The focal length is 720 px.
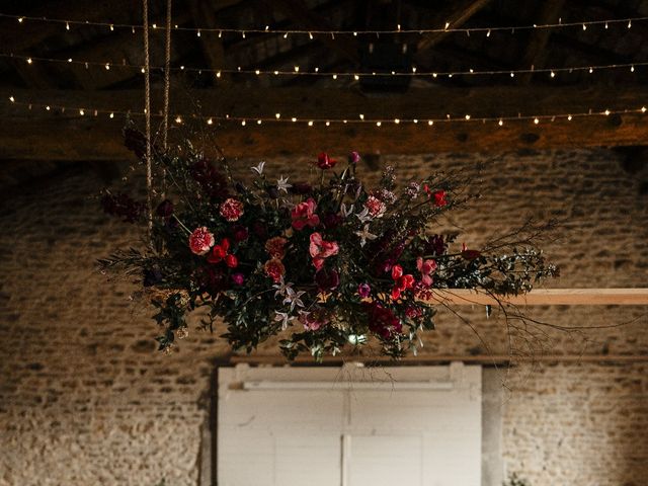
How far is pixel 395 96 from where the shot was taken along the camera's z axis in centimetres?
456

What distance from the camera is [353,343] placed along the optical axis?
2311mm

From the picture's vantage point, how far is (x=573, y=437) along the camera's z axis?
19.6 ft

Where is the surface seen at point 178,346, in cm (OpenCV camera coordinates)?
(-130, 93, 639)

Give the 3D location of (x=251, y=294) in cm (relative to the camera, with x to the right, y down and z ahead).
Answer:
(-23, 16, 228)

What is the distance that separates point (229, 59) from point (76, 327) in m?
2.76

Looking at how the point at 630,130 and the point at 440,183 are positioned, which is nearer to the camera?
the point at 440,183

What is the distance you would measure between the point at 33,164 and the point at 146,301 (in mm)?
4375

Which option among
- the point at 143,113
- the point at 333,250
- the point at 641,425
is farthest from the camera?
the point at 641,425

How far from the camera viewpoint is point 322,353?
242cm

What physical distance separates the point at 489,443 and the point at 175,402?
8.98 feet

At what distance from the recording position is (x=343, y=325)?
2.32 m

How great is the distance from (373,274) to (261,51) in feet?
12.9

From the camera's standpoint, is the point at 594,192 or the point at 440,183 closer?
the point at 440,183

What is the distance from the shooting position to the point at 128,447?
247 inches

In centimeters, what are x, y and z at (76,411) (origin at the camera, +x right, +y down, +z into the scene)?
(-220, 150, 635)

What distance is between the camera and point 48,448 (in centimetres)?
633

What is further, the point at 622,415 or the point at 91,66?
the point at 622,415

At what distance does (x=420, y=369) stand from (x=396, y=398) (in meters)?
0.33

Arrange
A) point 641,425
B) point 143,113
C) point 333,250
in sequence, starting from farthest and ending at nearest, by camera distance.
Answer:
point 641,425 > point 143,113 > point 333,250

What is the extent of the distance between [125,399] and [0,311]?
1.40 m

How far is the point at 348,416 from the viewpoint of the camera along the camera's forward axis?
6152 mm

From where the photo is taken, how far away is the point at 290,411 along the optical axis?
622 centimetres
